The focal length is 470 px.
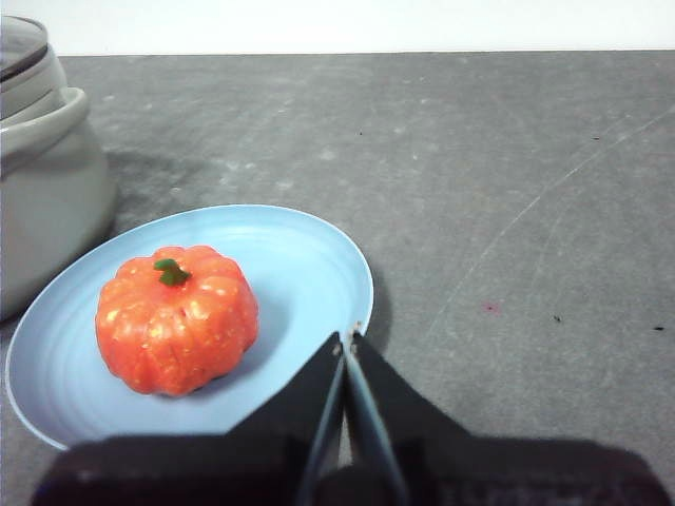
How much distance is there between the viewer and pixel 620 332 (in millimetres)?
263

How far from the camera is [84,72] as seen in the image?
73.8 cm

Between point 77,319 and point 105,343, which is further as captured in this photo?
point 77,319

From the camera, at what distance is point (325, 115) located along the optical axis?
53.4 cm

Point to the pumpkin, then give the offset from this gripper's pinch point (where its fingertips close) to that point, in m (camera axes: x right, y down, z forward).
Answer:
(177,317), offset (-0.078, 0.005, 0.087)

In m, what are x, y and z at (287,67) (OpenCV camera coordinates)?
(-0.084, -0.264, 0.683)

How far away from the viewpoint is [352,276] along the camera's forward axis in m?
0.295

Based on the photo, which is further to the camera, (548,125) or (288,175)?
(548,125)

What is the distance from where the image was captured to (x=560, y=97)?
52.0cm

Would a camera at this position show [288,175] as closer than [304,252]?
No

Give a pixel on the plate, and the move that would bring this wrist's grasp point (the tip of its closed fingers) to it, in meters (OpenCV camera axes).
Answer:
(306, 264), offset (-0.027, -0.018, 0.187)

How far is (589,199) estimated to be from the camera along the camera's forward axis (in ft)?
1.195

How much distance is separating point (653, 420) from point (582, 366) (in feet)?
0.125

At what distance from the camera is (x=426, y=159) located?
17.10 inches

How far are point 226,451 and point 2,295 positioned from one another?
287mm

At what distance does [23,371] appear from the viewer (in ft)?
0.814

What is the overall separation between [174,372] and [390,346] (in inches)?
4.52

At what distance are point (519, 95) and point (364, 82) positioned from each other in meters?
0.191

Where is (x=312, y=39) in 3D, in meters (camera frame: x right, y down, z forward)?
(-0.051, -0.323, 0.726)
